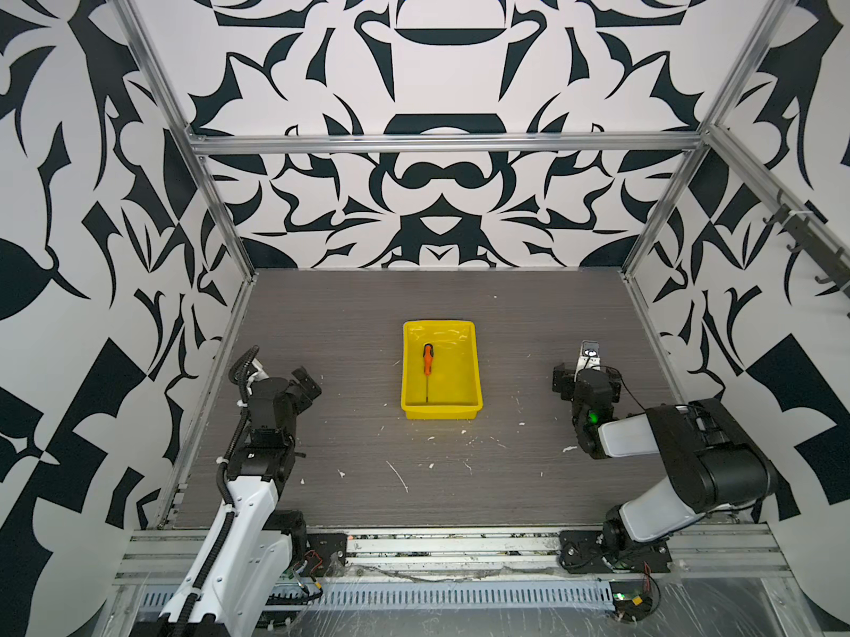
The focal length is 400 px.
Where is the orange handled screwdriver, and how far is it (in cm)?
(427, 352), 101.9 cm
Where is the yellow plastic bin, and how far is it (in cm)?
(440, 376), 99.6 cm
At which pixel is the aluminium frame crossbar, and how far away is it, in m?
(194, 143), 0.933 m
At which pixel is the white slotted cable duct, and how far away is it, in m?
(532, 595), 0.716 m
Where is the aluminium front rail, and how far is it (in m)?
(708, 553), 0.769 m
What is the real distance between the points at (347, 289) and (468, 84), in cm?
66.3
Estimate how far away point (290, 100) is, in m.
0.90
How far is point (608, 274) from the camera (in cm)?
124.8
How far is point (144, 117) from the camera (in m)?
0.82
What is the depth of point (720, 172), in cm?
89.1
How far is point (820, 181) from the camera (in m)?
0.71
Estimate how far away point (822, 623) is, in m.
0.69
